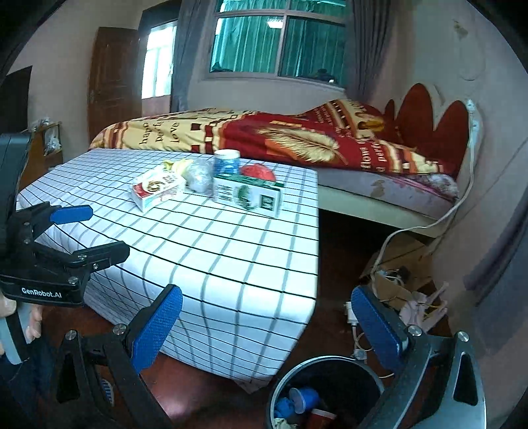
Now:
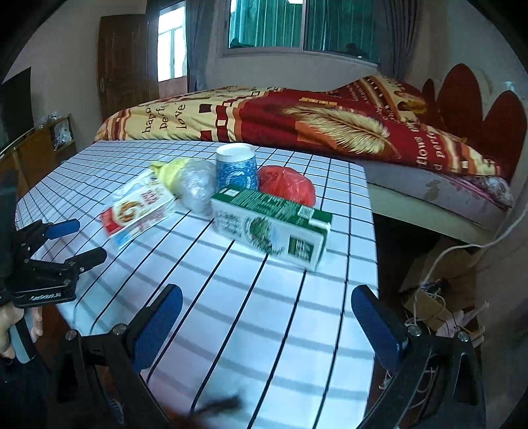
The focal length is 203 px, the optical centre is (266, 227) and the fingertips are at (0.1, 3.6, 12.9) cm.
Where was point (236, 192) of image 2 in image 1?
[229, 175]
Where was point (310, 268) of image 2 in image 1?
[272, 216]
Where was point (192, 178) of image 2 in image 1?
[197, 170]
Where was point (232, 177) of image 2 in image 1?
[225, 168]
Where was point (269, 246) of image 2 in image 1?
[248, 204]
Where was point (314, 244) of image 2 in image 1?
[274, 197]
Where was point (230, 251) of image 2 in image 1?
[224, 209]
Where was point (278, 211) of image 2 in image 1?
[254, 183]
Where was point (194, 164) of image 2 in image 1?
[198, 161]
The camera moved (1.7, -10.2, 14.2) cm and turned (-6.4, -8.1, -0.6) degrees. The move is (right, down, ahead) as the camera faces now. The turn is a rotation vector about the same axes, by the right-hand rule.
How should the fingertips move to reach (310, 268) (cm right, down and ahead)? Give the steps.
Same point in image 1: (272, 216)
Lens distortion: small
With the camera's turn undone = (272, 216) rotated by (6.4, 8.1, 0.6) degrees = (302, 193)
Parallax in y = 193 - 268 = -75 px
Pixels from centre = 193 - 227 = -34 px
Depth = (focal length * move down - pixels from centre * move ahead) / parallax = (203 * (-10.2) - (-34) * 14.2) / (-75) = (-2070.6 - (-482.8)) / (-75) = -1587.8 / (-75) = 21.2 cm
Right of the camera: about 4.7 cm
Down from the camera: about 4.5 cm
From the fingertips = (right, down, depth) - fingertips = (4.7, 4.5, 21.2) - (0.1, 3.6, 12.9) = (4.6, 0.9, 8.3) cm
Would the fingertips close on that exact spot? no
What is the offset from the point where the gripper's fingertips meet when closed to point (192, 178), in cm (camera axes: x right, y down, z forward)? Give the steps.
Same point in image 1: (197, 170)
Lens distortion: small
With the camera's turn undone = (197, 170) rotated by (6.4, 8.1, 0.6) degrees = (226, 147)
Parallax in x = 226 - 192 = 34 px
Pixels from centre = 226 - 266 = -40 px
Depth = (focal length * move right - pixels from centre * move ahead) / parallax = (203 * 1.7 - (-40) * 14.2) / 34 = (345.1 - (-568)) / 34 = 913.1 / 34 = 26.9 cm
Right of the camera: about -10.5 cm
Down from the camera: about -6.9 cm
From the fingertips = (right, down, depth) - fingertips = (-10.5, -6.9, 26.9) - (0.1, 3.6, 12.9) = (-10.6, -10.5, 14.0) cm
Would the fingertips close on that exact spot? no
